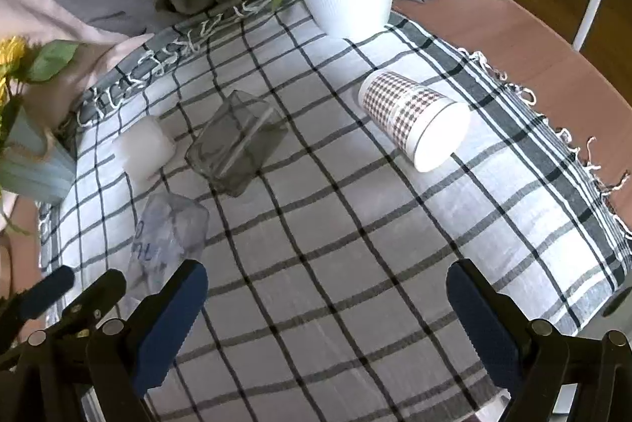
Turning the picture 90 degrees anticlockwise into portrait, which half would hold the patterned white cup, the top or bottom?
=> Top
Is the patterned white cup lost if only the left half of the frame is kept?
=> Yes
